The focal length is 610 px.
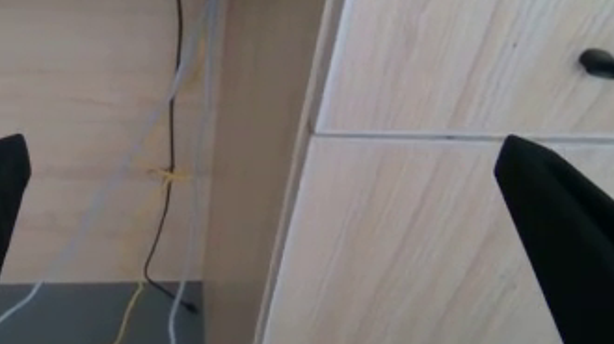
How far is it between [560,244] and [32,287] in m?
1.251

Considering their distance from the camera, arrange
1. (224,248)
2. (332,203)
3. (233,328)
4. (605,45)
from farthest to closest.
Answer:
1. (224,248)
2. (233,328)
3. (332,203)
4. (605,45)

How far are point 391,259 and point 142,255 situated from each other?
31.60 inches

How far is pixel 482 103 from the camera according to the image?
0.427m

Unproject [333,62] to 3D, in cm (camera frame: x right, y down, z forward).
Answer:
(1.5, -6.5, 37.9)

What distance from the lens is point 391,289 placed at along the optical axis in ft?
1.844

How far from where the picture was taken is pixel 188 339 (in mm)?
1180

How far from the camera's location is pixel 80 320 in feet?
3.827

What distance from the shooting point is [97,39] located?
88.6 cm

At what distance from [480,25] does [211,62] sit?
593mm

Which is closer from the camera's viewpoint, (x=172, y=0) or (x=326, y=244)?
(x=326, y=244)

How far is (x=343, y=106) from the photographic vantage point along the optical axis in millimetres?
406

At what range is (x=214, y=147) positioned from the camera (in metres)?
0.983

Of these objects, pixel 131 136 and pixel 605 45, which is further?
pixel 131 136

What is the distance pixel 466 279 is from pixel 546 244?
0.464 m

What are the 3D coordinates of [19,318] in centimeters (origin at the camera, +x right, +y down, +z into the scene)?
(-55.6, 28.5, 114.9)

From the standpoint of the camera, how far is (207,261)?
1.117 m

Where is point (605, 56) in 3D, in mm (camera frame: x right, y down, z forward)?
(180, -71, 412)

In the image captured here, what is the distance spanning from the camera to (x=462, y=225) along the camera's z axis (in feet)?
1.689

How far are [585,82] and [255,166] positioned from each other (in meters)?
0.294

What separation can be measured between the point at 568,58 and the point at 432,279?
8.94 inches

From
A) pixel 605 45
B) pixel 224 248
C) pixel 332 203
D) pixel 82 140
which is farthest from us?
pixel 82 140

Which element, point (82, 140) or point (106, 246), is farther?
point (106, 246)
